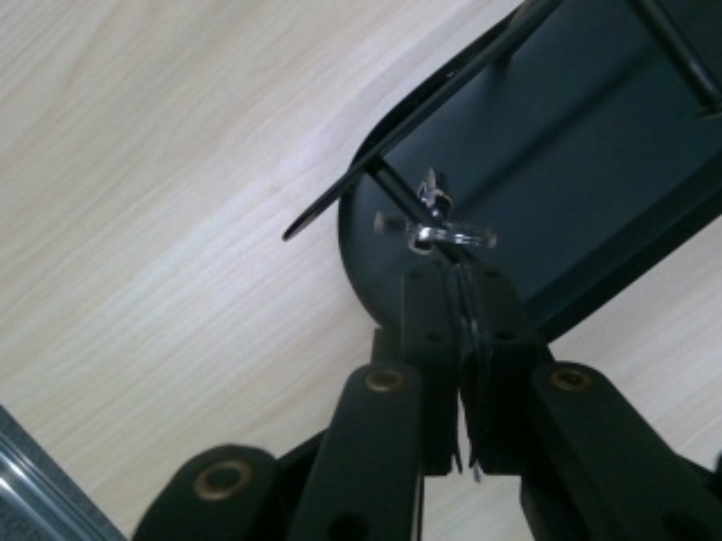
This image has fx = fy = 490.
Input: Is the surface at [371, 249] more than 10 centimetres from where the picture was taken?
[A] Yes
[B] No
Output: [A] Yes
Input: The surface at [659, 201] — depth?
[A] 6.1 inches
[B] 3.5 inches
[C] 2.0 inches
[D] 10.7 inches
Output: [D] 10.7 inches
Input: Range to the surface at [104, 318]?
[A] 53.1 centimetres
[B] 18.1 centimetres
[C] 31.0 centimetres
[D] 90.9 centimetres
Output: [C] 31.0 centimetres
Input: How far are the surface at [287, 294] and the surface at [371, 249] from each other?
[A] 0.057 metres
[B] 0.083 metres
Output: [A] 0.057 metres
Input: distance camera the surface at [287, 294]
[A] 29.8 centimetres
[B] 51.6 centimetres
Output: [A] 29.8 centimetres
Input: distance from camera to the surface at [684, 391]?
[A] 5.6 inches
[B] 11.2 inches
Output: [B] 11.2 inches
